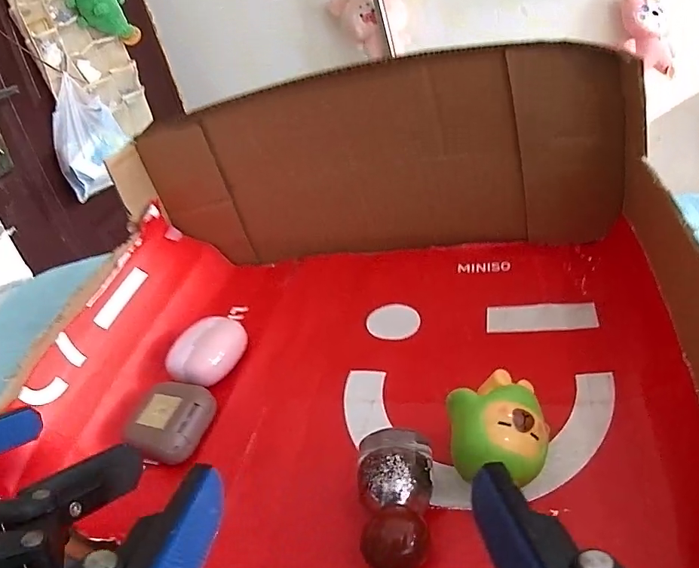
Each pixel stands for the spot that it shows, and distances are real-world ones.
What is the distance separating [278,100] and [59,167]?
0.906 meters

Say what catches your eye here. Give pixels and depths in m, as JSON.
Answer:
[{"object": "dark red round cap", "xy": [395, 542], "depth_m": 0.144}]

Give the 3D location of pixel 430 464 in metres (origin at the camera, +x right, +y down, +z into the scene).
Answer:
(0.032, 0.070, 0.170)

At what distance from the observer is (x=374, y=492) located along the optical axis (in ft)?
0.535

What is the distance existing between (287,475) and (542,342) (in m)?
0.151

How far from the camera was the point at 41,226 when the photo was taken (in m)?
0.862

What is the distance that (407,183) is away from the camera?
1.000ft

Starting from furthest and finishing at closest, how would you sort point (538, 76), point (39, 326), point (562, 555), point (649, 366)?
point (39, 326), point (538, 76), point (649, 366), point (562, 555)

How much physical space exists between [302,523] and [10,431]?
159mm

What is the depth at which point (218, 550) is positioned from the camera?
17.5 centimetres

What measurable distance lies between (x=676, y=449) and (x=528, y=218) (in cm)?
18.3

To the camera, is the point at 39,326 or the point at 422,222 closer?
the point at 422,222

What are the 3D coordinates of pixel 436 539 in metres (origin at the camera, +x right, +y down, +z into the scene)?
(0.035, 0.100, 0.160)

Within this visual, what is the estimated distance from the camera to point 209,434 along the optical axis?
234 millimetres

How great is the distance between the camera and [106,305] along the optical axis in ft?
0.998

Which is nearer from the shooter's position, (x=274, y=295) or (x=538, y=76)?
(x=538, y=76)

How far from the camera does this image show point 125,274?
322mm

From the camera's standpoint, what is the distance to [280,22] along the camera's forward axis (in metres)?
1.201
